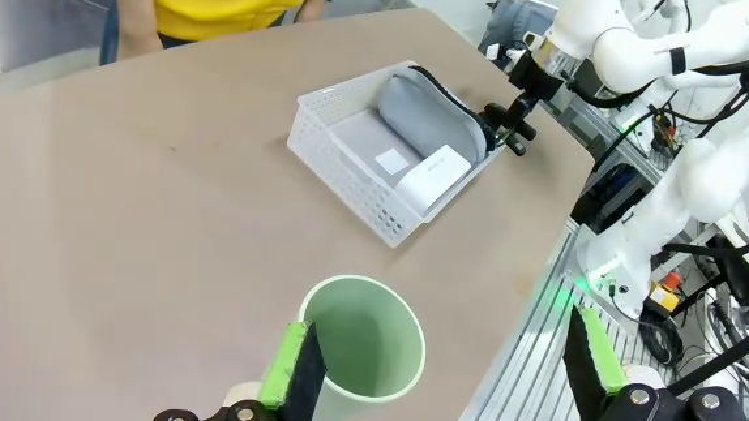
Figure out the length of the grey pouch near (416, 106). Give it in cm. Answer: Approx. 18.2 centimeters
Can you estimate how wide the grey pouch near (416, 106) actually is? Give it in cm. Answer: Approx. 9.9 centimeters
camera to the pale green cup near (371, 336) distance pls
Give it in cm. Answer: Approx. 34.2 centimeters
